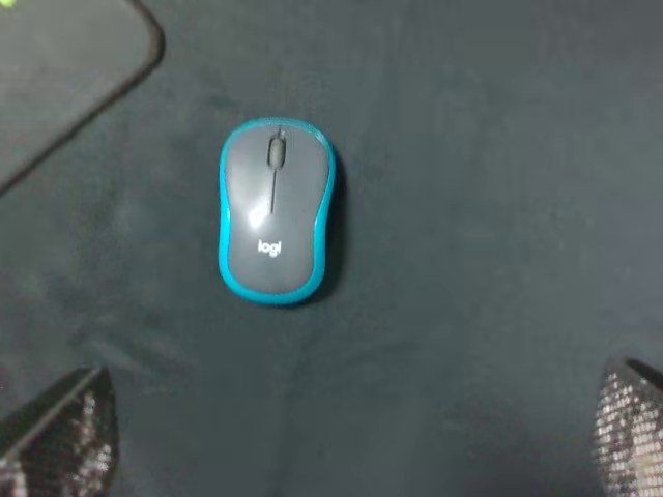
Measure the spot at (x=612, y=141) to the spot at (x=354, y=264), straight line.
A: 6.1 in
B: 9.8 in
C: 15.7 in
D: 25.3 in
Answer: A
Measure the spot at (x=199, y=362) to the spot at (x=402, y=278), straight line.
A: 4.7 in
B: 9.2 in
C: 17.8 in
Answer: A
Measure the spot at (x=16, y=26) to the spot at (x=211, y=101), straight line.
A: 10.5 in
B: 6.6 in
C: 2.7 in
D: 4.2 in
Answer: D
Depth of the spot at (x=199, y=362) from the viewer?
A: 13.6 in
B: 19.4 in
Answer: A
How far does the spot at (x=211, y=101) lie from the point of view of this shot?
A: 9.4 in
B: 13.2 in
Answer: B
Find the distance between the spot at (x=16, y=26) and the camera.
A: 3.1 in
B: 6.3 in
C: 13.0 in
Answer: C
